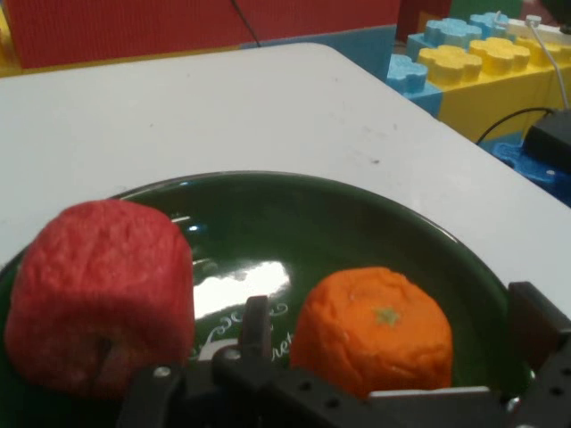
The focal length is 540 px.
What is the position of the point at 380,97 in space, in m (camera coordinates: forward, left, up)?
(0.470, -0.082, 0.101)

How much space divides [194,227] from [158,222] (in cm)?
7.2

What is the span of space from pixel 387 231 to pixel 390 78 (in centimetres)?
82.7

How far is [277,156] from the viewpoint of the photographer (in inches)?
15.08

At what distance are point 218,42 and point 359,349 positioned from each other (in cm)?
69.7

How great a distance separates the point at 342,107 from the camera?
452mm

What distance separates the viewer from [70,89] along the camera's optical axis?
446mm

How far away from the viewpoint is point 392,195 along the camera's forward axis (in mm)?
352

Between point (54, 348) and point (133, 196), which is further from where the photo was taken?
point (133, 196)

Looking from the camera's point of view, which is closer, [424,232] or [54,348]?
[54,348]

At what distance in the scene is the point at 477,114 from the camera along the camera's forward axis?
3.905 ft

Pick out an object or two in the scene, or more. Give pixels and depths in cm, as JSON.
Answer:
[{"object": "fruit", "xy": [374, 328], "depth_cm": 19.3}]

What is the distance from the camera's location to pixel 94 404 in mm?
217

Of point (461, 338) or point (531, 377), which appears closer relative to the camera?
point (531, 377)

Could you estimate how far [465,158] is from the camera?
39.6 cm

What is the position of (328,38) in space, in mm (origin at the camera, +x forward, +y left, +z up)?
(887, -69, 286)

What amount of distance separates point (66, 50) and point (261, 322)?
67.0 centimetres

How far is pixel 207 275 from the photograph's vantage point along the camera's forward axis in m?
0.277
